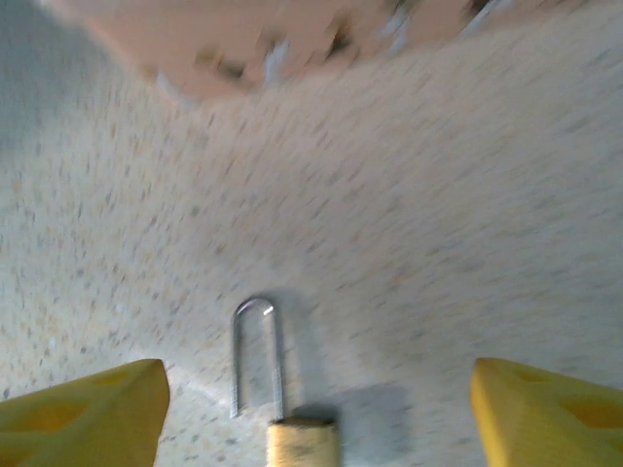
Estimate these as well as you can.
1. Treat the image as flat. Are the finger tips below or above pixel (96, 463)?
above
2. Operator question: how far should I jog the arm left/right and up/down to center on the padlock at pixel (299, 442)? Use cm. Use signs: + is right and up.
-0.7, -7.4
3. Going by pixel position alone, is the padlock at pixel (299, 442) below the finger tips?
yes
